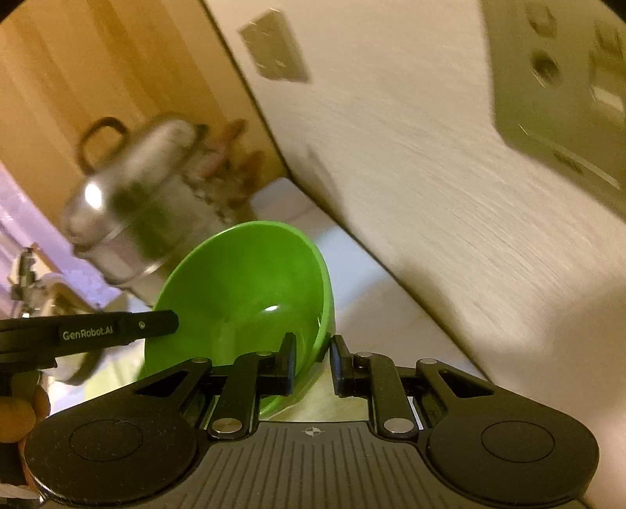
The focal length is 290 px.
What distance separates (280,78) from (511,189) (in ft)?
1.04

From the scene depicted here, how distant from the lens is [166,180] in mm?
301

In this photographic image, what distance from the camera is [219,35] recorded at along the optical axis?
0.39 metres

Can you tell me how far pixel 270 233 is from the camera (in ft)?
0.60

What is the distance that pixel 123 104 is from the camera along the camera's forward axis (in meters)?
0.39

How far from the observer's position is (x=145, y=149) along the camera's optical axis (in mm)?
284

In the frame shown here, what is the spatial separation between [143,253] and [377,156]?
0.29 meters

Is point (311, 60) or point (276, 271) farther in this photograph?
point (311, 60)

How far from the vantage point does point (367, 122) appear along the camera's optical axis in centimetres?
21.7

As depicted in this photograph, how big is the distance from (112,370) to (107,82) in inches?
21.69

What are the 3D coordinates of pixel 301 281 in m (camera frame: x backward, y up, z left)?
(-0.186, -0.006, 0.006)

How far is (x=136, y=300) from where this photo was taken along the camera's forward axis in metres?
0.56

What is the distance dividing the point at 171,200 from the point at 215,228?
0.244 ft

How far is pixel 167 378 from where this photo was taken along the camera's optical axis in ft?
0.25

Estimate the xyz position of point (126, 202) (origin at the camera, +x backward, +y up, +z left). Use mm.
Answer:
(-290, 82, 219)

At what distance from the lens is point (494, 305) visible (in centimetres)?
19.4

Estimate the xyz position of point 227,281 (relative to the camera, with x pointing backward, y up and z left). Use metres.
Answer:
(-0.207, -0.007, 0.061)

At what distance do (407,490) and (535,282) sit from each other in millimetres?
156

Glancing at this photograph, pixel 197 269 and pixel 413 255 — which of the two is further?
pixel 413 255

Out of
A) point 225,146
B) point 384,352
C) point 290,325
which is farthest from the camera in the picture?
point 384,352

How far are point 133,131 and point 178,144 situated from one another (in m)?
0.10

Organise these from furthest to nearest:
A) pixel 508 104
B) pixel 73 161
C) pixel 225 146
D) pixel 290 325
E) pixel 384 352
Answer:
pixel 73 161 > pixel 384 352 > pixel 225 146 > pixel 290 325 > pixel 508 104

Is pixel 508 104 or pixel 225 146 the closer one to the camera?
pixel 508 104
